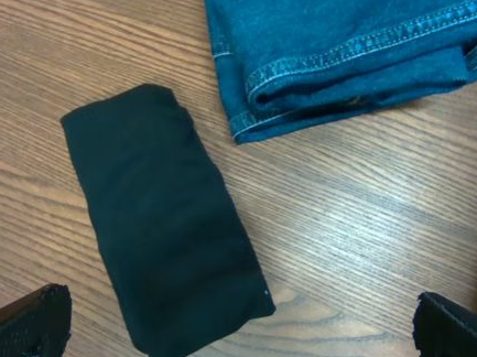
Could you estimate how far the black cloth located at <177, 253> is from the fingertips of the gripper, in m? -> Approximately 0.151 metres.
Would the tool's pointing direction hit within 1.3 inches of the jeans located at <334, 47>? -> No.
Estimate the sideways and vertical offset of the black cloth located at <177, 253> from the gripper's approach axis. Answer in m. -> Left: 0.042 metres and down: 0.078 metres.
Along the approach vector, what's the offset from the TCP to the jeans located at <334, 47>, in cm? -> Approximately 16.0 centimetres.
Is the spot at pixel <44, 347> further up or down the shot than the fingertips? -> Down.
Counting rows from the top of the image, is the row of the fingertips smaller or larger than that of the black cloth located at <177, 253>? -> Larger.
